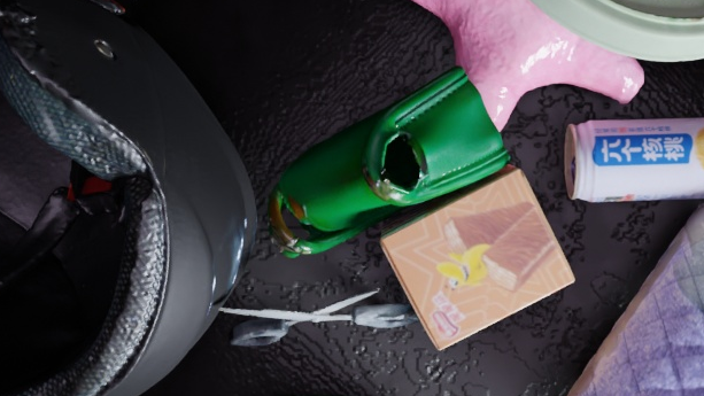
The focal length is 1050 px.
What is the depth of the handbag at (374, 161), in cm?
63.0
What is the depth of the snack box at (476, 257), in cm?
66.4
